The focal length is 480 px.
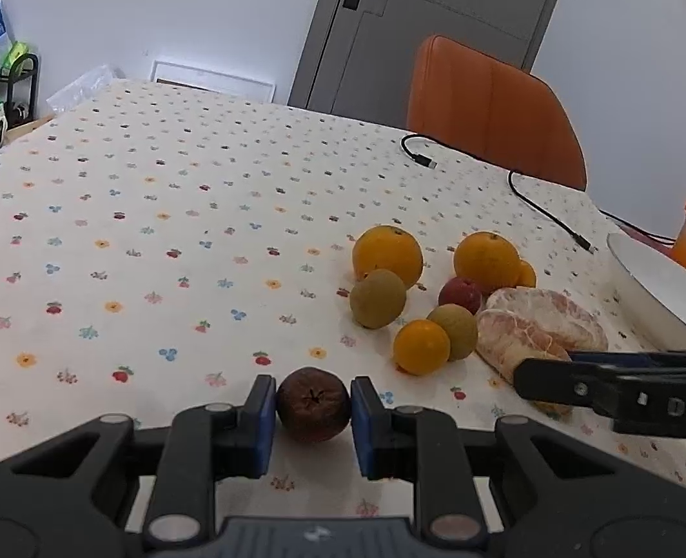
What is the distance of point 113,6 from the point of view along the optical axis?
141.4cm

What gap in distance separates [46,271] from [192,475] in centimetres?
16.4

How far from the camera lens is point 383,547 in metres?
0.056

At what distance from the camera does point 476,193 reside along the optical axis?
502 millimetres

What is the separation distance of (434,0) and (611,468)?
6.173 feet

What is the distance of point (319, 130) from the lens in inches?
20.42

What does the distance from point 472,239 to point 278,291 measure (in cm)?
13.3

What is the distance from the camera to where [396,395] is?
0.202 m

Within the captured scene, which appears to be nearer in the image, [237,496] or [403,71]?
[237,496]

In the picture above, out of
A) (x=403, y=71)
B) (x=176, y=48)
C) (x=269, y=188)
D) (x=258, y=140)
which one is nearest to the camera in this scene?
(x=269, y=188)

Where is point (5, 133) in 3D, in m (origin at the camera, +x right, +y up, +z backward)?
(-1.146, 0.497, -1.287)

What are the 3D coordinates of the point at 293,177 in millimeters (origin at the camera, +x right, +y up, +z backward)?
(-39, 81, -375)

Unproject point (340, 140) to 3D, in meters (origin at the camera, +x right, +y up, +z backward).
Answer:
(-0.002, 0.151, -0.510)

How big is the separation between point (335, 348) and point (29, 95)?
6.267 ft

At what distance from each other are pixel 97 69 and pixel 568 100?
168.9 centimetres

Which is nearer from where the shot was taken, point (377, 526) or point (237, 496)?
point (377, 526)

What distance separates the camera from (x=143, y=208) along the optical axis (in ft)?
0.866

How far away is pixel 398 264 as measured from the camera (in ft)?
0.830

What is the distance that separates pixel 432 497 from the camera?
0.069 metres

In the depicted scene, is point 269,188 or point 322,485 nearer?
point 322,485

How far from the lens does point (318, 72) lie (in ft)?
5.518

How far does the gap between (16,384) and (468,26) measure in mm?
1925

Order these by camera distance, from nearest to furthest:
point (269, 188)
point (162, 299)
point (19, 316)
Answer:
1. point (19, 316)
2. point (162, 299)
3. point (269, 188)
